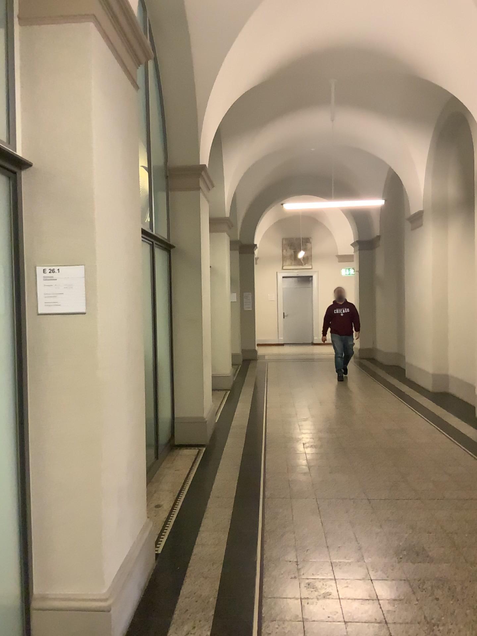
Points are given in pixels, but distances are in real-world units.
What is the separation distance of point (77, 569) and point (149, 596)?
2.15 ft

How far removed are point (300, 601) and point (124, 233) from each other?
6.98 feet

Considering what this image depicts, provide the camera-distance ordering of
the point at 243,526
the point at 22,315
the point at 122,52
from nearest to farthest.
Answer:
the point at 22,315
the point at 122,52
the point at 243,526

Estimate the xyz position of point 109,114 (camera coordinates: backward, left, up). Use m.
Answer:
(-2.59, 0.63, 0.96)

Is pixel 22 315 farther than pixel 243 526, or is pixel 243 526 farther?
pixel 243 526

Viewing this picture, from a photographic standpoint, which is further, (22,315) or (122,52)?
(122,52)

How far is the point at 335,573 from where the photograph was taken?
117 inches

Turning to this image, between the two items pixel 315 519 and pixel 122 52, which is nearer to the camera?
pixel 122 52

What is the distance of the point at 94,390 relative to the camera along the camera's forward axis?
2299 mm

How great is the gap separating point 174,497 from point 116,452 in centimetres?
169

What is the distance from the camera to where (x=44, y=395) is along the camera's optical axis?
2318 millimetres

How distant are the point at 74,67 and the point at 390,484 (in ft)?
12.5

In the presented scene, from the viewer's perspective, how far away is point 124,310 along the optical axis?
278 centimetres

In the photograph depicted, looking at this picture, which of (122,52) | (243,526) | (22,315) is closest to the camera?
(22,315)

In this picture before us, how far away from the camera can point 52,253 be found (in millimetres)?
2303

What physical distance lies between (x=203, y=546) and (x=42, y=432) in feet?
5.00

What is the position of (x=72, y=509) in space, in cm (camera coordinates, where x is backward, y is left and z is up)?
(-232, 73, -87)

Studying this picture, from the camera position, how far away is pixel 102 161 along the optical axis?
2371mm

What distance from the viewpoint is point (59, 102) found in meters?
2.29

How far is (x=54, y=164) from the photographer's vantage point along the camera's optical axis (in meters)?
2.30

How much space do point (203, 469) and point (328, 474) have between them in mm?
1117

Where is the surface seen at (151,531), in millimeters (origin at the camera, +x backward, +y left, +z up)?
(-3445, 560, -1438)

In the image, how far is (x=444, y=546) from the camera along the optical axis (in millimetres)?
3297
